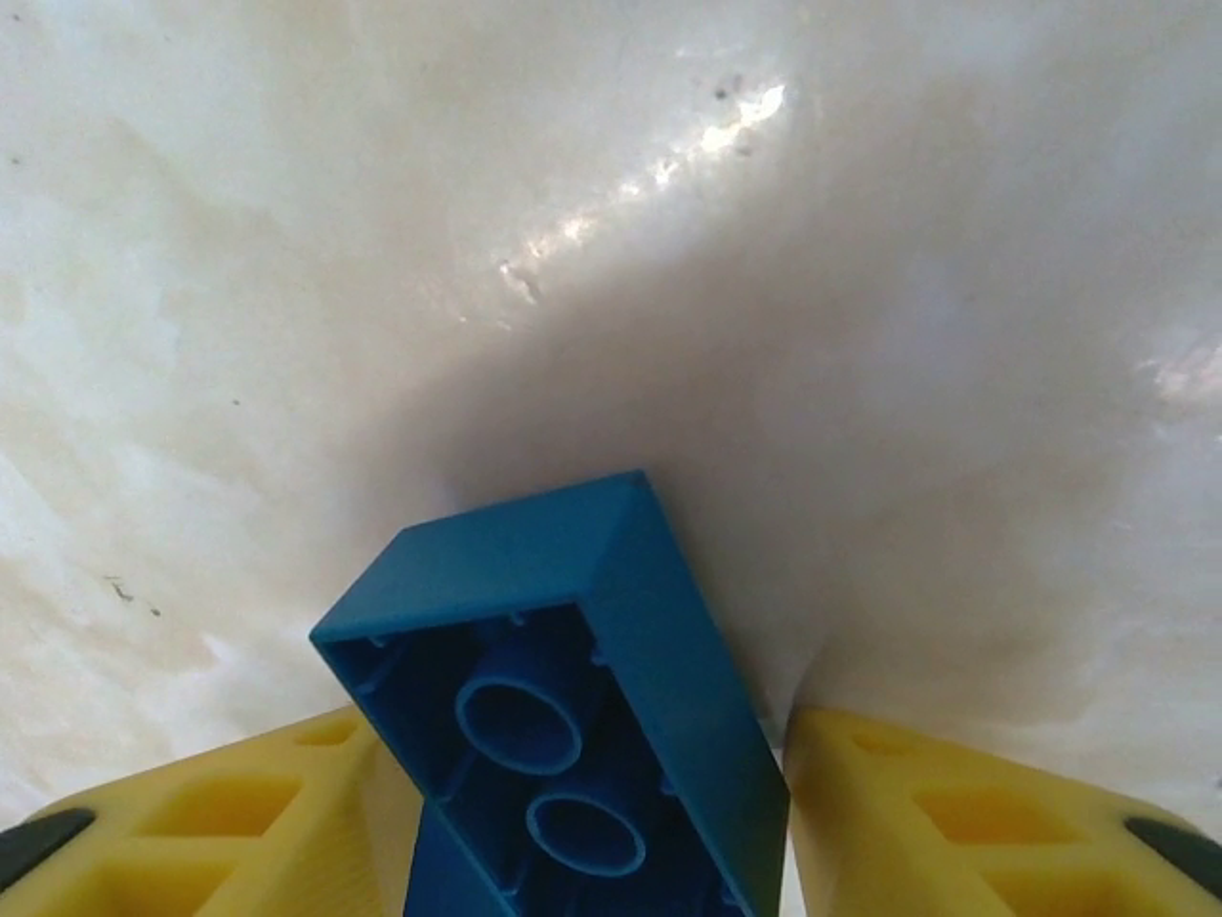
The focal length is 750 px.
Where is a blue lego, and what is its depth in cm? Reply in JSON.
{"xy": [527, 648], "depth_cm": 6.9}
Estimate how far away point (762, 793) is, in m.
0.084
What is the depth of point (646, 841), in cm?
7.6
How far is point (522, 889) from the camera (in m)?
0.084
